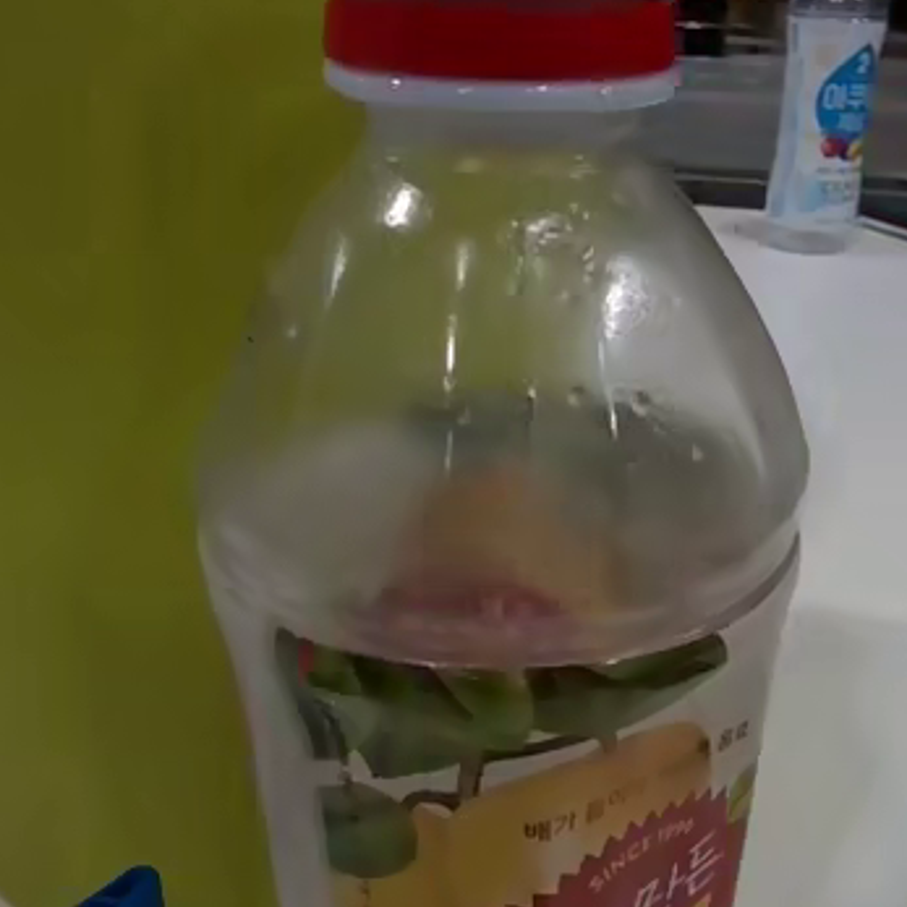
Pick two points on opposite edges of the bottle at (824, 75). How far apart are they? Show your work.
Physical size ≈ 5.4 cm
Opposite edges: (788, 70), (873, 83)
Apparent size = √((873 − 788)² + (83 − 70)²) = 86 px
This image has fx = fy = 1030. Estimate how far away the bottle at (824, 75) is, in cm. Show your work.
Depth = focal length × physical size ÷ apparent size = 1030 × 5.4 ÷ 86 = 64.7 cm
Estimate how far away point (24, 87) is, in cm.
11.9
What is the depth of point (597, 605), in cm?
9.1
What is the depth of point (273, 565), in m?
0.10
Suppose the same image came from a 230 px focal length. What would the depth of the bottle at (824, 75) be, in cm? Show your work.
Depth = focal length × physical size ÷ apparent size = 230 × 5.4 ÷ 86 = 14.4 cm
